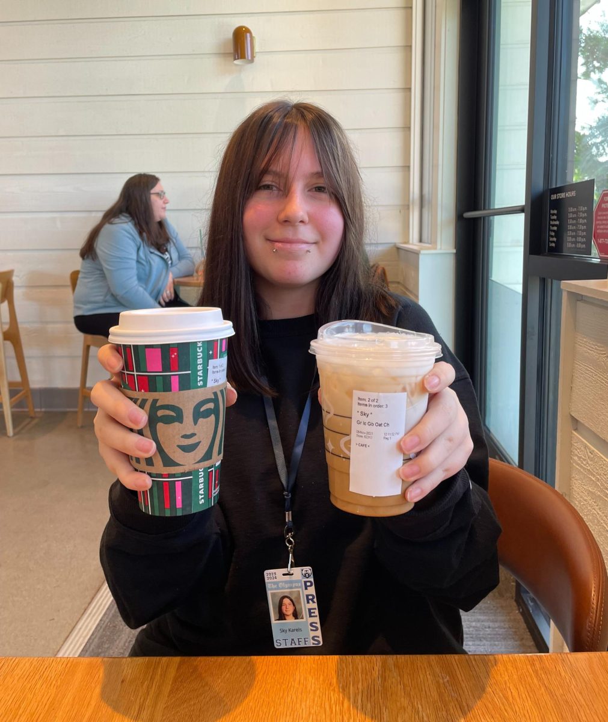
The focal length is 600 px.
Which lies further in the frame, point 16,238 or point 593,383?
point 16,238

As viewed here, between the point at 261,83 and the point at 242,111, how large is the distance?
8.4 inches

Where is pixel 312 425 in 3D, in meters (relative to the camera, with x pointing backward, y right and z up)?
(-0.97, 0.01, -0.10)

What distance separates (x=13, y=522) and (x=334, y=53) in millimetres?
3216

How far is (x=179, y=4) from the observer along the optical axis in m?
3.71

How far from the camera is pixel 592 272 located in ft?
4.61

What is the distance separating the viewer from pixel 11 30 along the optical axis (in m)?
3.79

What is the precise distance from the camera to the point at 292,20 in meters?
3.71

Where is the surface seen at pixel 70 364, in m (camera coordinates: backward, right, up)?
(-4.21, -1.65, -0.03)

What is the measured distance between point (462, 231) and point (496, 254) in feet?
1.39

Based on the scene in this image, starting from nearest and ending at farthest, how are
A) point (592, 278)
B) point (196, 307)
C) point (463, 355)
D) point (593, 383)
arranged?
1. point (196, 307)
2. point (593, 383)
3. point (592, 278)
4. point (463, 355)

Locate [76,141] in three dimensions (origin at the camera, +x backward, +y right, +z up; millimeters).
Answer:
(-3912, -1497, 1444)

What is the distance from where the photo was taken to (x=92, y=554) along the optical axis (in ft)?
7.76

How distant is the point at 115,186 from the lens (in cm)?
397

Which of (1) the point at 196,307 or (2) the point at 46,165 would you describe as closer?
(1) the point at 196,307

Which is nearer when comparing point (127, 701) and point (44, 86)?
point (127, 701)

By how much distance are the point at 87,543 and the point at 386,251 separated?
2586 mm

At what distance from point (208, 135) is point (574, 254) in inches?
114

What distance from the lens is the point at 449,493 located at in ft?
2.28

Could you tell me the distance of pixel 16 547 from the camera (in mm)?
2432

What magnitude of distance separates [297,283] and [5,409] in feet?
10.6

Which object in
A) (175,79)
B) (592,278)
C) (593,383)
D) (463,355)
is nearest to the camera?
(593,383)

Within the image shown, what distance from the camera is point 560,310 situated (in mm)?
1773
